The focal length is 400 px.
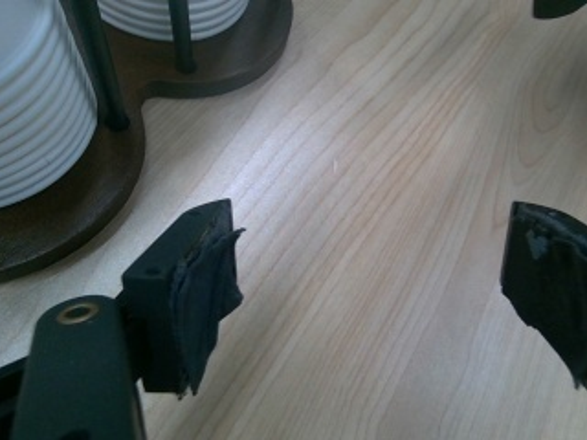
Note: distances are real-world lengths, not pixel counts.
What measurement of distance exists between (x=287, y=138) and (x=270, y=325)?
0.08 meters

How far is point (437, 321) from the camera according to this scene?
160 mm

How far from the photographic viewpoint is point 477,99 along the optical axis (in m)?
0.21

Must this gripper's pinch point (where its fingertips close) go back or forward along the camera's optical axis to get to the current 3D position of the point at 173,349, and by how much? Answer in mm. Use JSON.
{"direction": "back", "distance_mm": 41}

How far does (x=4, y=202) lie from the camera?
133 mm

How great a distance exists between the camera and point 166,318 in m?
0.07

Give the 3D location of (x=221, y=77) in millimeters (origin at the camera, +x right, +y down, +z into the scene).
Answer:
(-30, -61, 173)

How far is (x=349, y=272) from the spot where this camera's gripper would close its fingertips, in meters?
0.06

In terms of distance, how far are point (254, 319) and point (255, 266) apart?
0.066ft

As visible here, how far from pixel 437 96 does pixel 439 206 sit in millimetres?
67

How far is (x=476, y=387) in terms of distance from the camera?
15.2 centimetres

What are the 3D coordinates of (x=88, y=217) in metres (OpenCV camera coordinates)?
(-0.068, -0.001, 0.141)

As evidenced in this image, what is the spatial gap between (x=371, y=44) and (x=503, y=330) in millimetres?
159

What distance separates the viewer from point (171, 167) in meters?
0.16

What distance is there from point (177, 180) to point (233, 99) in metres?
0.05

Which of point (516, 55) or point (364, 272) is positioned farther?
point (516, 55)

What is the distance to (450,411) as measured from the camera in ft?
0.48

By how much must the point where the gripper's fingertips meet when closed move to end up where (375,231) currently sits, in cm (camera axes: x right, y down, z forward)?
(1.5, 0.3, 6.0)

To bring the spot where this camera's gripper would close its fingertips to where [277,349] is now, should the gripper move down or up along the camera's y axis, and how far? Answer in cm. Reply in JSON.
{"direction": "down", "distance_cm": 4.5}

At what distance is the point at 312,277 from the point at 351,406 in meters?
0.05

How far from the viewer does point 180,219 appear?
0.09m

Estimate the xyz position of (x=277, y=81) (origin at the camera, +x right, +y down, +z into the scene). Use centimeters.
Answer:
(-0.7, -6.6, 19.1)

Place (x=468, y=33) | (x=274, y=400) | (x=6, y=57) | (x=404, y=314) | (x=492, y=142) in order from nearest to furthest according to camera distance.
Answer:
(x=6, y=57), (x=274, y=400), (x=404, y=314), (x=492, y=142), (x=468, y=33)

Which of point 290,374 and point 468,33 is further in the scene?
point 468,33

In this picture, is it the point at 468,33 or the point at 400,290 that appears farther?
the point at 468,33

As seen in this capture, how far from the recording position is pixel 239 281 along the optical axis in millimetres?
152

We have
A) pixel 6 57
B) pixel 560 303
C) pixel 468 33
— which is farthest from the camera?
pixel 468 33
